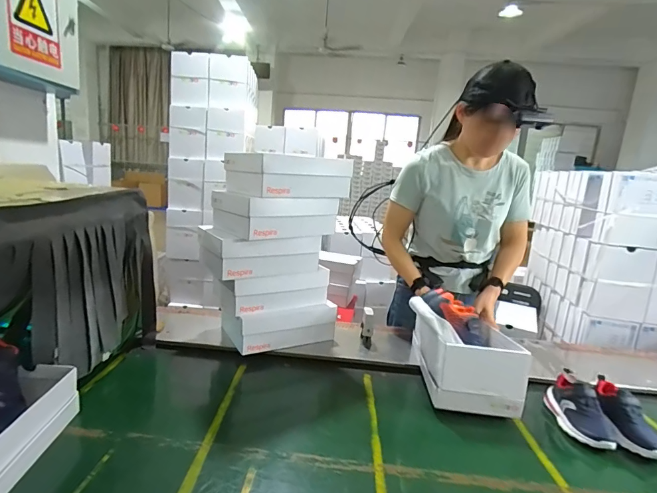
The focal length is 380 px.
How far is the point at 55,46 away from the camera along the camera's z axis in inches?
64.54

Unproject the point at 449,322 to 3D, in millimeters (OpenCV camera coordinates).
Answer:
(298, 190, 980)

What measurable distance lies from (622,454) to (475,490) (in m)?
0.436

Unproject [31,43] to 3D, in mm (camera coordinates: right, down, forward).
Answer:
(-1245, -850, 1495)

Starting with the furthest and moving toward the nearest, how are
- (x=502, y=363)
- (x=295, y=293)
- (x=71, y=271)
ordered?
(x=295, y=293) → (x=502, y=363) → (x=71, y=271)

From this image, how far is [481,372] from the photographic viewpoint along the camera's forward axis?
3.071 ft

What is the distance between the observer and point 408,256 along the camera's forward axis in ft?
4.447

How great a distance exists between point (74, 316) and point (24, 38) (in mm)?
1386

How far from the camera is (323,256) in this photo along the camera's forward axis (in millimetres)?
1886

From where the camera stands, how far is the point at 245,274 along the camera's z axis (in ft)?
3.420

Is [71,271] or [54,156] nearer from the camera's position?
[71,271]

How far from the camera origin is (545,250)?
2.030 m

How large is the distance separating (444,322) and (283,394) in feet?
1.771

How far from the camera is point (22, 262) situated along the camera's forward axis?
64.8cm

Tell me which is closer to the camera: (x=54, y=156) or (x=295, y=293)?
(x=295, y=293)

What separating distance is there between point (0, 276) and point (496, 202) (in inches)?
50.20

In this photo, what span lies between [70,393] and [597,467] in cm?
114.4

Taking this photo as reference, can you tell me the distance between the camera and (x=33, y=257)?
2.214 ft

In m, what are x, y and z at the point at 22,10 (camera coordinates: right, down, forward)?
(-1.231, -0.947, 1.432)

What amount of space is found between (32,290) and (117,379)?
41.3cm

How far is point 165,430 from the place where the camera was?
3.797 feet

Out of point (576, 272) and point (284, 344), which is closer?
point (284, 344)

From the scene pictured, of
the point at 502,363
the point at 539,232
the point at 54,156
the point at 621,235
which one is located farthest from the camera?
the point at 539,232
